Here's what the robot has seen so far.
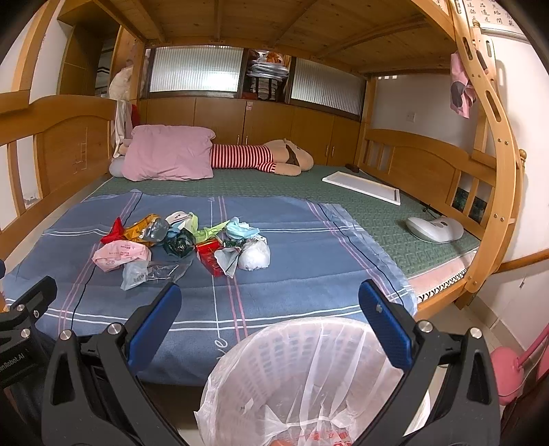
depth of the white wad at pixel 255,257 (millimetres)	421
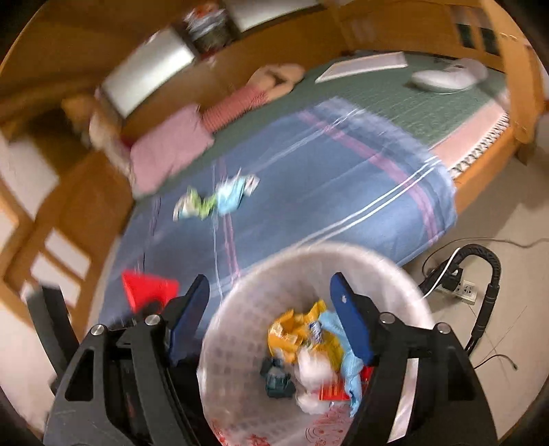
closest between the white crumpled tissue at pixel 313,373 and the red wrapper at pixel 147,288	red wrapper
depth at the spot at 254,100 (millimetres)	1072
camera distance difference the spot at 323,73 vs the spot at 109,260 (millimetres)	228
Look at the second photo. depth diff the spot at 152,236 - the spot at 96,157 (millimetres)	-266
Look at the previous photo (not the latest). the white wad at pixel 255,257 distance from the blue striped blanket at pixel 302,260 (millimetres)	136
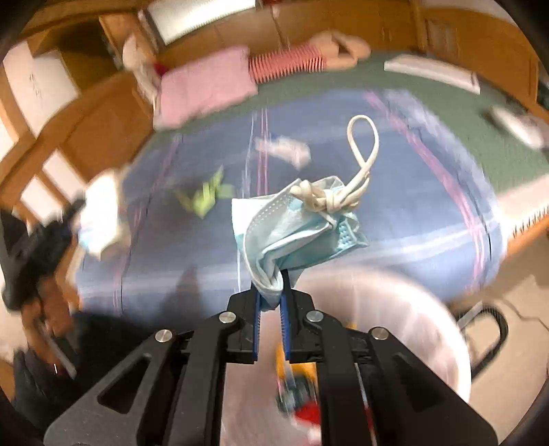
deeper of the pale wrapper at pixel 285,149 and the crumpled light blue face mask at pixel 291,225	pale wrapper
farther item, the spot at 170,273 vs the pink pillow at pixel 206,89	pink pillow at pixel 206,89
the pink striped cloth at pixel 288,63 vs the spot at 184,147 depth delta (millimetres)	200
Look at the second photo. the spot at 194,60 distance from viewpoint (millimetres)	1145
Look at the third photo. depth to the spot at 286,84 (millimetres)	794
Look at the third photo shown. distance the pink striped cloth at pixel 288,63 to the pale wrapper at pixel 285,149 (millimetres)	778
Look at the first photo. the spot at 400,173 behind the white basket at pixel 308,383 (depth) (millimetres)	1020
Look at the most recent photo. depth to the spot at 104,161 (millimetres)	659
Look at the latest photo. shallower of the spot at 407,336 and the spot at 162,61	spot at 407,336
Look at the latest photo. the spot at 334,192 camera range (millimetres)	110
